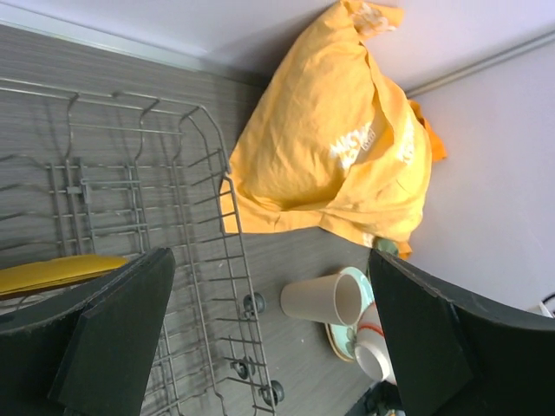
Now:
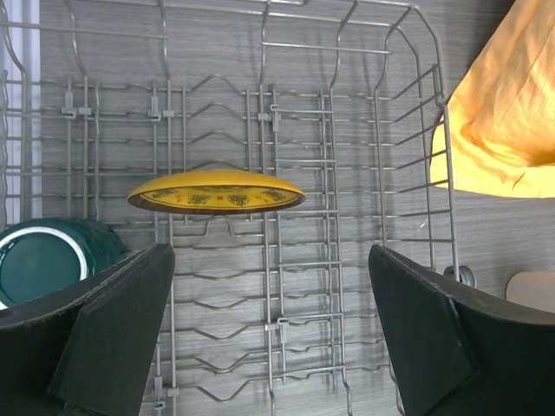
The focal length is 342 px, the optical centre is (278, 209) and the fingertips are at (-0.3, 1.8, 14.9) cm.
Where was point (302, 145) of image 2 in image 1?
[114, 212]
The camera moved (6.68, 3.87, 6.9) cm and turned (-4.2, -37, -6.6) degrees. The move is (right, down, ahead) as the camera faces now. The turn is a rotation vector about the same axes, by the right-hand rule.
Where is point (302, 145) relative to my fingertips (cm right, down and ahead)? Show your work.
In image 1: (114, 212)
Lens distortion: small
With the camera's turn undone = (114, 212) rotated by (4.2, 37, 6.6) degrees = (348, 182)
Disparity in x = 348 - 302 = 46 px
Pixels from centre = 348 - 278 = 70 px
Depth = (focal length * move right - pixels from centre * move ahead) / disparity = (342 * 6.68 - 70 * 6.9) / 46 = (2284.56 - 483) / 46 = 1801.56 / 46 = 39.2 cm
Right of the camera = (x - centre x) * depth / focal length = (302 - 278) * 39.2 / 342 = 2.8 cm
Down from the camera = (y - centre y) * depth / focal length = (145 - 209) * 39.2 / 342 = -7.3 cm
From the fingertips = (right, down, depth) - fingertips = (2.8, -7.3, 39.2) - (-0.3, 1.8, 14.9) = (3.1, -9.1, 24.3) cm
Between the fingers? no
